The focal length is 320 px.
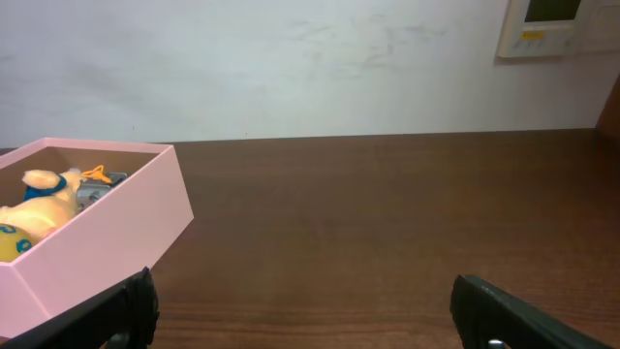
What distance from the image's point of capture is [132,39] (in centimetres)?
53.6

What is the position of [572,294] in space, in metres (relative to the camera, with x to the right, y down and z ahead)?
(0.241, 0.110, 0.284)

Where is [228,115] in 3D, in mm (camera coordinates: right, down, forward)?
(-151, -110, 601)

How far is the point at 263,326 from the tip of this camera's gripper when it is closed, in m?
0.200

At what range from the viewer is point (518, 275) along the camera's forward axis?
0.303 m

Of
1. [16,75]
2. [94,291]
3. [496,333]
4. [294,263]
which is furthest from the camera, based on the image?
[16,75]

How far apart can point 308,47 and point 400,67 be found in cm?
16.5

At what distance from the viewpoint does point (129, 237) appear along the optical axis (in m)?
0.297

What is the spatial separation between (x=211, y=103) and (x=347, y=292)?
0.440m

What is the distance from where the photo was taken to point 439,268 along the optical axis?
317 mm

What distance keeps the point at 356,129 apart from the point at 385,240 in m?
0.304

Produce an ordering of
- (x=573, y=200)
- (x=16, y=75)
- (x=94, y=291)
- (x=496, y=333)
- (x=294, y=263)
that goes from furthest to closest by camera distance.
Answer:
(x=16, y=75) → (x=573, y=200) → (x=294, y=263) → (x=94, y=291) → (x=496, y=333)

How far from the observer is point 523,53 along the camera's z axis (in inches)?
20.67

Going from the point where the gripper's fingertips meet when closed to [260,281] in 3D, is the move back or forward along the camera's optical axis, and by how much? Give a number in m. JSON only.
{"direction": "forward", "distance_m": 0.215}

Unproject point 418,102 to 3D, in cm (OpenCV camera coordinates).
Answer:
(20.7, -13.1, 58.1)

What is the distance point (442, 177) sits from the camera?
1.538 feet

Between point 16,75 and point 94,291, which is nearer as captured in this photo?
point 94,291

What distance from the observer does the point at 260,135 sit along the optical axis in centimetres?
62.1

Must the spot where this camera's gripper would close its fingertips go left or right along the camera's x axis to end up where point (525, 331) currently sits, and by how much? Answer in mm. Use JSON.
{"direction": "right", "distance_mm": 46}

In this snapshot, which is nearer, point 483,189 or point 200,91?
point 483,189

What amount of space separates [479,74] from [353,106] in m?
0.227

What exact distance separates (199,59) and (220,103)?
0.083 meters

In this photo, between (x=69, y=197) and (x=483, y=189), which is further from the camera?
(x=483, y=189)

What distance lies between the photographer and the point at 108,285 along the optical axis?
276 mm

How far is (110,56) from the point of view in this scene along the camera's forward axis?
0.551 meters

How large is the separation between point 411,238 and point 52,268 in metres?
0.329

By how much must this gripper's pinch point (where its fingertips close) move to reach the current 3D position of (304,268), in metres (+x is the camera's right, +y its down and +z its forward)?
(-0.002, 0.062, 0.228)
